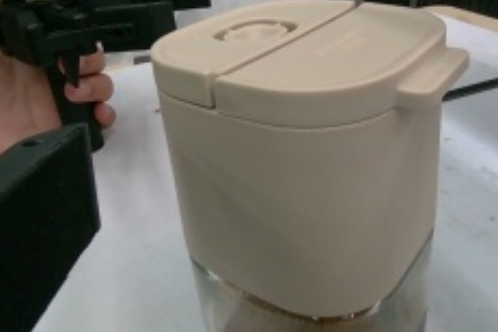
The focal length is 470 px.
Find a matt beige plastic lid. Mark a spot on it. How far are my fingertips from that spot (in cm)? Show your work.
Where the fingertips would meet: at (317, 138), depth ≈ 11.2 cm
Matt beige plastic lid: at (307, 63), depth ≈ 8.8 cm
Ahead = object depth − fingertip depth = 8.8 − 11.2 = -2.4 cm
Right of the fingertips ≈ -0.4 cm
Down from the fingertips ≈ -1.5 cm
Total distance = √(ahead² + right² + down²) = √((-2.4)² + (-0.4)² + (-1.5)²) = 2.9 cm
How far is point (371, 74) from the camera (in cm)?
8.1
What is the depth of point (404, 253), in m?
0.104
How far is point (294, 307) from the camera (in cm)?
10.0
